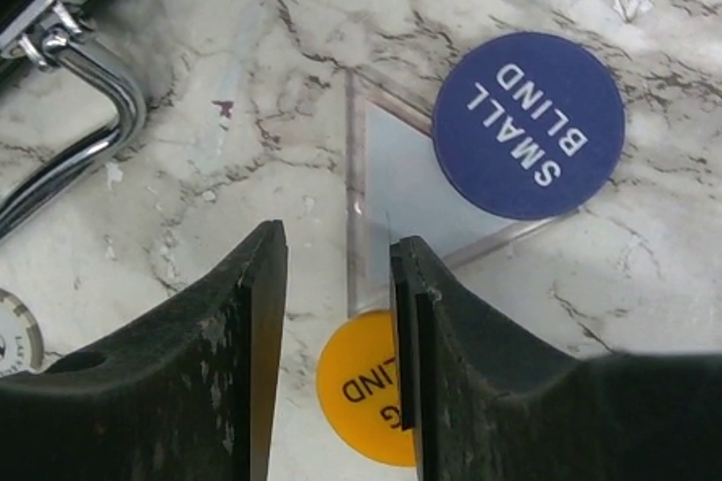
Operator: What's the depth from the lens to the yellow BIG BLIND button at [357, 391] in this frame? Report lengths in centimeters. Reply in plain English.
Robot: It's 19.1 cm away.
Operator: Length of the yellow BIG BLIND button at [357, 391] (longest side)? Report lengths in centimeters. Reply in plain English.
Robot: Approximately 4.4 cm.
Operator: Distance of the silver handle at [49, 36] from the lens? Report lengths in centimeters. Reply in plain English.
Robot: The silver handle at [49, 36] sits about 16.6 cm away.
